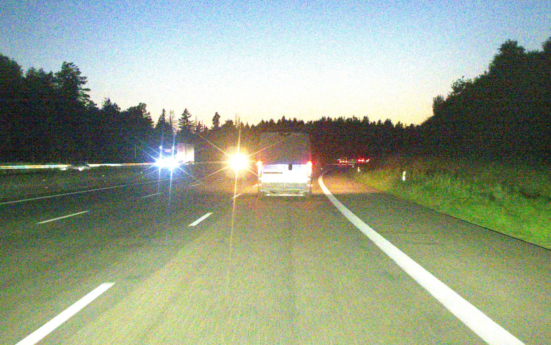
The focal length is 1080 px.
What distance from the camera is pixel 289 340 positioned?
30.6ft

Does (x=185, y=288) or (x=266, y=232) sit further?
(x=266, y=232)

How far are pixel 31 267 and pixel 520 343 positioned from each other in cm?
806

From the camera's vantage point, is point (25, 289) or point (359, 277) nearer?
point (25, 289)

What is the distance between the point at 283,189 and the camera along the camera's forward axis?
37924mm

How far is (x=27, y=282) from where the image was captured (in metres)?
13.2

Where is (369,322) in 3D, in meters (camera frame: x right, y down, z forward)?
(0.90, 1.43, 10.32)

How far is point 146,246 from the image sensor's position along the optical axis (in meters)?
18.7

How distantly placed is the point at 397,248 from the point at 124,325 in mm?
9586

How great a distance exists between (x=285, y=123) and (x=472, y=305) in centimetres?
2660

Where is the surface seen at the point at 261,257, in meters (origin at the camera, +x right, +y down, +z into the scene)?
(-0.22, 1.33, 16.99)

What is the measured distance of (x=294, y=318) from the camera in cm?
1048

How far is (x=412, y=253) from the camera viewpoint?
59.8 ft

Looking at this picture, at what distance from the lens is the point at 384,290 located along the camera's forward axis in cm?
1296

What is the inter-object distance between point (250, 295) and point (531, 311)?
3101mm

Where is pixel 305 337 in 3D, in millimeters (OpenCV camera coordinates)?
(258, 1419, 9326)

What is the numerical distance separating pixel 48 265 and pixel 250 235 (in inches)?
273

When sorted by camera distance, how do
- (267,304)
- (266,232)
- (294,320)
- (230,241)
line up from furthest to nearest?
(266,232) → (230,241) → (267,304) → (294,320)

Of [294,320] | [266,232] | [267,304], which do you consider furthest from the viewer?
[266,232]

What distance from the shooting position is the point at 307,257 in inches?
670

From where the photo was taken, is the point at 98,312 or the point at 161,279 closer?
the point at 98,312

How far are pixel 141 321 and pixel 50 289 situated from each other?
281 cm

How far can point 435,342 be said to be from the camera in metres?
9.28
